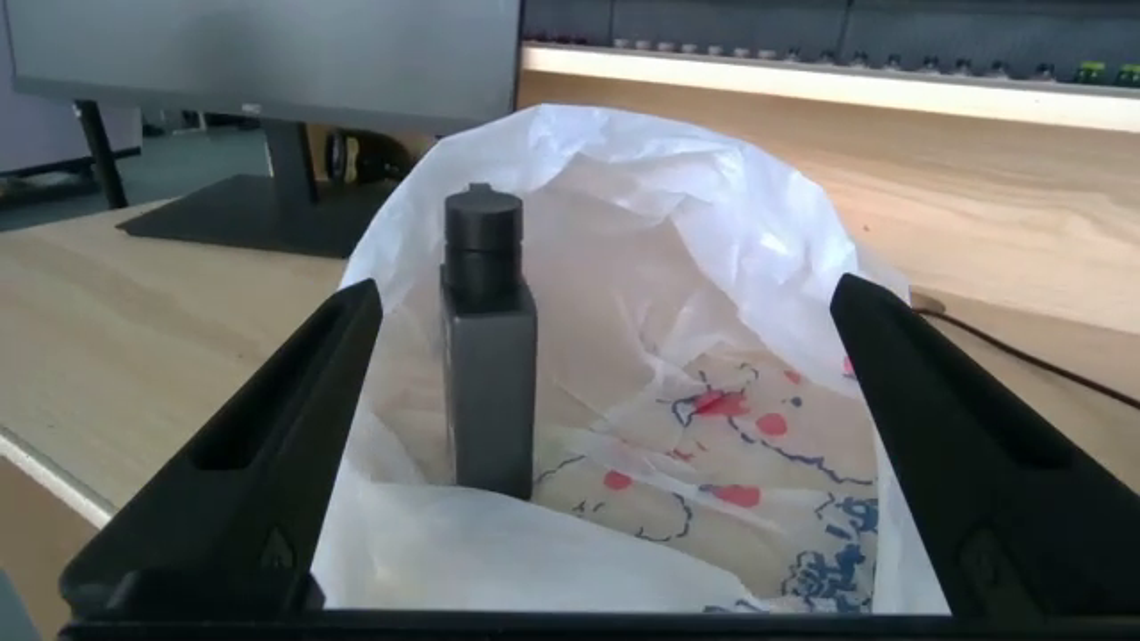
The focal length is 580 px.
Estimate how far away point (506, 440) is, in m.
0.249
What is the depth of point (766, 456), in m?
0.309
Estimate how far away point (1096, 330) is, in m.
0.463
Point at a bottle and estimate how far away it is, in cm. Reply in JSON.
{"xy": [488, 312], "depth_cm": 22.3}
